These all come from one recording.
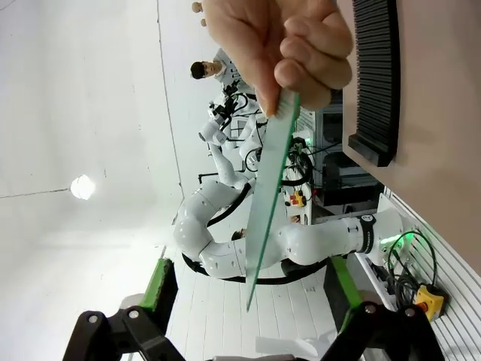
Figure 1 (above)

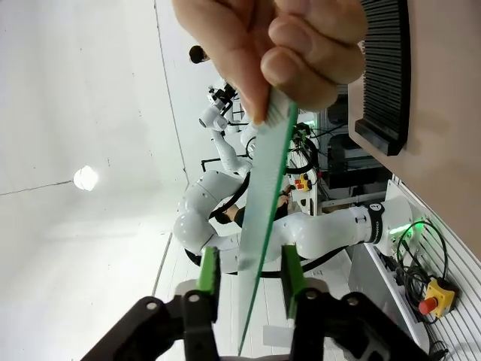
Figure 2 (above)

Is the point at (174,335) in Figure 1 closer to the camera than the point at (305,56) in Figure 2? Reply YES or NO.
NO
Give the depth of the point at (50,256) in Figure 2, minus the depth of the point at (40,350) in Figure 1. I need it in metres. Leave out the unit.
1.64
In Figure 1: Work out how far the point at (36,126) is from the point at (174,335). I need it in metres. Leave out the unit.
4.93
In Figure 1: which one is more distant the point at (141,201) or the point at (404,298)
point at (141,201)
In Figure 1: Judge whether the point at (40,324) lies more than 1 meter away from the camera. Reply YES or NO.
YES
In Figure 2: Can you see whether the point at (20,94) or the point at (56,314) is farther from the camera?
point at (20,94)
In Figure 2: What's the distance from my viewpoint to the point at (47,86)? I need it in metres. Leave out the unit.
4.20
